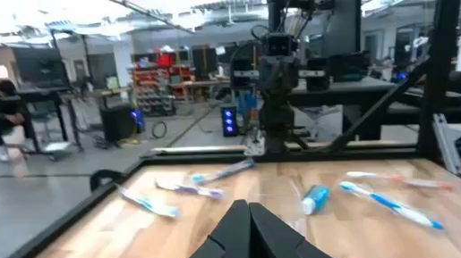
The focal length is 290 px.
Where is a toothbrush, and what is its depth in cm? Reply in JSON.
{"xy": [412, 214], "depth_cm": 36.0}
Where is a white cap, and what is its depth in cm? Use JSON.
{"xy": [309, 204], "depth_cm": 39.1}
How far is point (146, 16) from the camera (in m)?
3.980
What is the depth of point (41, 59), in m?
3.456
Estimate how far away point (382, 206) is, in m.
0.385
